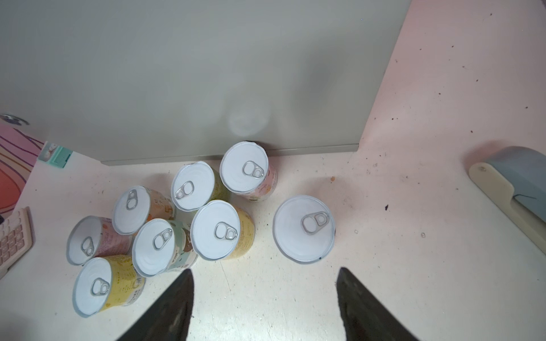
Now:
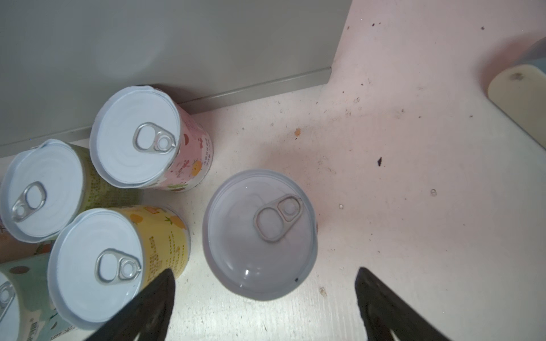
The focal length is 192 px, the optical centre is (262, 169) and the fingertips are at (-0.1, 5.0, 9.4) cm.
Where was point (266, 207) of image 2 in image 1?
[308, 216]
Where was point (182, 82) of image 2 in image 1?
[270, 141]
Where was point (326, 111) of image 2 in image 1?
[353, 168]
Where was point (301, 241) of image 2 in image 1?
[325, 237]
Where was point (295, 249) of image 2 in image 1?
[322, 240]
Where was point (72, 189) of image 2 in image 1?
[206, 188]
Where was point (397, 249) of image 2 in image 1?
[392, 267]
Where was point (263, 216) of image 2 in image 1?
[306, 219]
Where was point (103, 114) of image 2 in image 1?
[228, 153]
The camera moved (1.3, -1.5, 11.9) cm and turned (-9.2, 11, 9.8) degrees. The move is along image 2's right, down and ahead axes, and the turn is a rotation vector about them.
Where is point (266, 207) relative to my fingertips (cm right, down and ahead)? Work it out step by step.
Match in image 1: (308, 216)
Lens distortion: small, but non-square pixels can throw off triangulation
Estimated depth ~ 12.2 cm
Right of the camera ~ 0.3 cm
Down from the camera ~ 2.2 cm
From the fingertips = (right, down, depth) - fingertips = (0.3, 2.2, 12.2) - (-0.1, 5.0, 9.4) = (0.4, -2.8, 2.8) cm
Between the fingers? no
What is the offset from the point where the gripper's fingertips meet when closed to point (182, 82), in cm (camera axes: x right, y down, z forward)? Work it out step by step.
Match in image 1: (270, 141)
Lens distortion: small
Without the rotation = (270, 141) rotated by (9.2, -11, -9.8) degrees = (225, 110)
Disparity in x = 225 - 182 = 43 px
Pixels from centre = 225 - 262 = -37 px
Depth = (focal length * move right - pixels from centre * move ahead) / disparity = (192 * 1.3 - (-37) * 11.9) / 43 = (249.6 - (-440.3)) / 43 = 689.9 / 43 = 16.0 cm
Right of the camera ~ -6.7 cm
Down from the camera ~ -6.9 cm
From the fingertips = (right, down, depth) - fingertips = (-6.7, -6.9, 16.0) - (-0.1, 5.0, 9.4) = (-6.6, -11.9, 6.6) cm
Between the fingers? no
